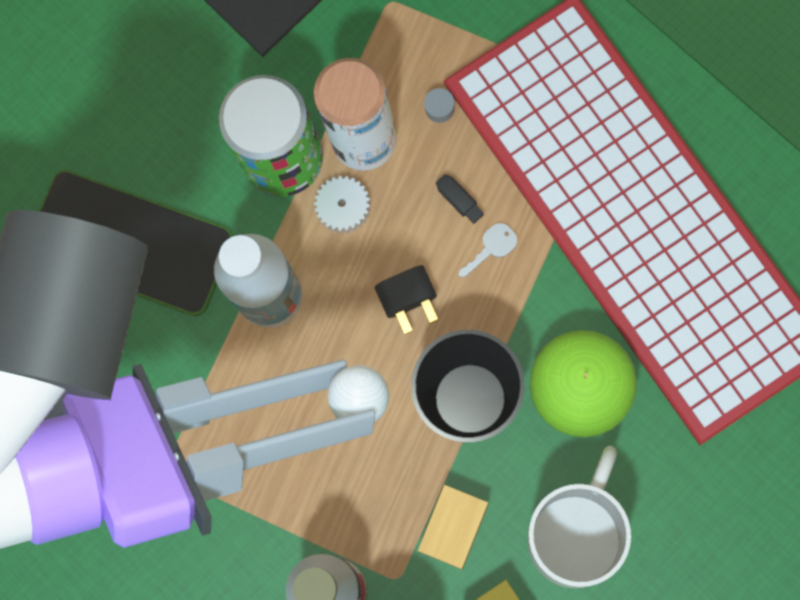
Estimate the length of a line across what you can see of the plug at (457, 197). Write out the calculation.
Actual size ≈ 4.5 cm
Edges: (439, 178), (478, 218)
Size in pixels = √((478 − 439)² + (218 − 178)²) = 56 px
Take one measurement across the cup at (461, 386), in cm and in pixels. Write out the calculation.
Actual size ≈ 8.4 cm
Edges: (411, 386), (523, 386)
Size in pixels = 523 − 411 = 112 px
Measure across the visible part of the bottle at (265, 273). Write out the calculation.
Actual size ≈ 5.2 cm
Edges: (232, 303), (284, 257)
Size in pixels = √((284 − 232)² + (303 − 257)²) = 69 px
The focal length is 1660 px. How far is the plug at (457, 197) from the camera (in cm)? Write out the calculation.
Depth = focal length × actual size / size in pixels = 1660 × 4.5 / 56 = 133.4 cm
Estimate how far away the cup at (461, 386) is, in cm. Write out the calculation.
Depth = focal length × actual size / size in pixels = 1660 × 8.4 / 112 = 124.5 cm
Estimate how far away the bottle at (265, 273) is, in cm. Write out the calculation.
Depth = focal length × actual size / size in pixels = 1660 × 5.2 / 69 = 125.1 cm
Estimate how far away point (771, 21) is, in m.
2.18
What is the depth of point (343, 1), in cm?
138.7
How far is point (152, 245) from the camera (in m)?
1.35
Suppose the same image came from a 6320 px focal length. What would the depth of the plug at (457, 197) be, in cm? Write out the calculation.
Depth = focal length × actual size / size in pixels = 6320 × 4.5 / 56 = 507.9 cm
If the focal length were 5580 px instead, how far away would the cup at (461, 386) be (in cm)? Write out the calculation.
Depth = focal length × actual size / size in pixels = 5580 × 8.4 / 112 = 418.5 cm
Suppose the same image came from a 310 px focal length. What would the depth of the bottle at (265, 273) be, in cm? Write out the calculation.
Depth = focal length × actual size / size in pixels = 310 × 5.2 / 69 = 23.4 cm
